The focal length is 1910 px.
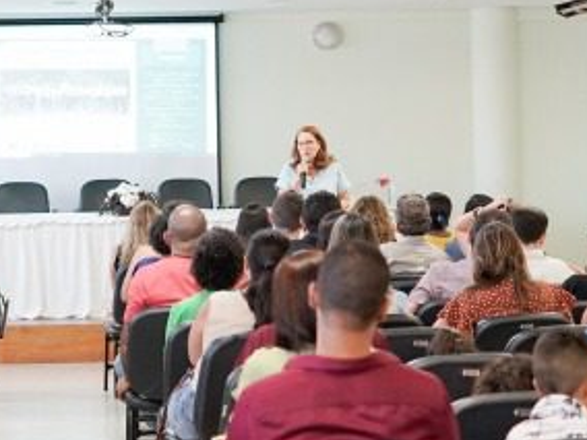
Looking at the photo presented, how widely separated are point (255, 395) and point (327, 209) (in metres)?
5.23

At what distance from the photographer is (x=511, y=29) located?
1945 cm

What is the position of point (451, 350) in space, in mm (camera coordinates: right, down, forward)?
(499, 412, 6072)

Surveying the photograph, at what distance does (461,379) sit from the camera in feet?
18.8

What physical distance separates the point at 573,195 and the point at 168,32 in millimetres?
4506

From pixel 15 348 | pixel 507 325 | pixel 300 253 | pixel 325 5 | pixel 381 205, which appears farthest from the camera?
pixel 325 5

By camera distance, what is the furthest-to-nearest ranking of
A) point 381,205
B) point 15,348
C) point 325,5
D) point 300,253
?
point 325,5, point 15,348, point 381,205, point 300,253

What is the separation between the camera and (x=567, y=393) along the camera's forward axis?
4.41m

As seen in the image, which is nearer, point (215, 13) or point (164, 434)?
point (164, 434)

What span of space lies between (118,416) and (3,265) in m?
3.88

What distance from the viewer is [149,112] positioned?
1899 centimetres

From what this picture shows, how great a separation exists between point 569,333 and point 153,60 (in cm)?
1487

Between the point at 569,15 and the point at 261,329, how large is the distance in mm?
12607

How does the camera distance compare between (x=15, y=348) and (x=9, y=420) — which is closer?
(x=9, y=420)

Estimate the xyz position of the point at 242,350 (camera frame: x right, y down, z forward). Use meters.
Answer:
(-0.16, 0.41, 6.03)

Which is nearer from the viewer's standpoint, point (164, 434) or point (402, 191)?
point (164, 434)

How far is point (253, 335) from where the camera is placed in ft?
18.9

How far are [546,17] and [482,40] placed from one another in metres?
0.75

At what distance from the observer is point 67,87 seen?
744 inches

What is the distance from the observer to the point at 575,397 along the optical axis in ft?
14.5

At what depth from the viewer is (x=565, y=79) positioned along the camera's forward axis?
19744mm

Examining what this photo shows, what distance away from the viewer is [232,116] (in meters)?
19.3

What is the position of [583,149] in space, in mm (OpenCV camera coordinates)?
(2967, -717, 19772)
